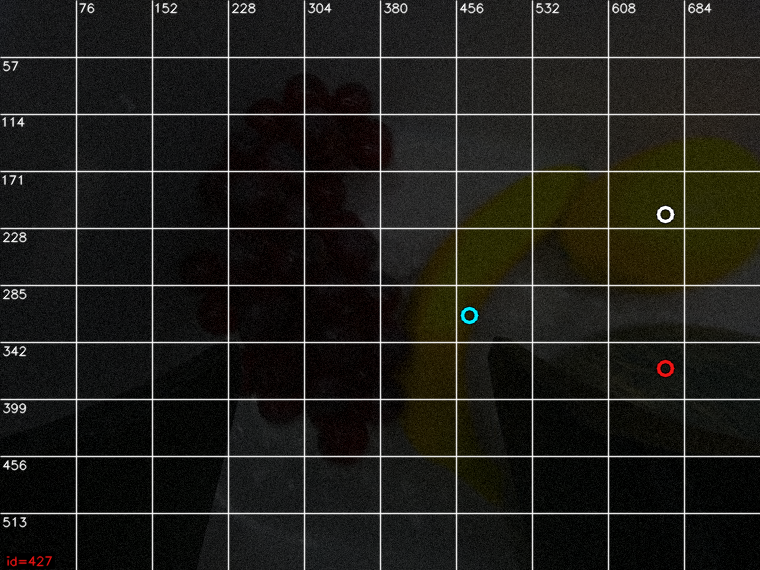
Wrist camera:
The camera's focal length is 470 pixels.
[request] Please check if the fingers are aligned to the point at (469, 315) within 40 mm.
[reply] no
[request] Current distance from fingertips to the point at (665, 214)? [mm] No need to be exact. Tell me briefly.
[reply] 133 mm in a straight line.
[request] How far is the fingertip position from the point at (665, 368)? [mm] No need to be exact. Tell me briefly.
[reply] About 89 mm.
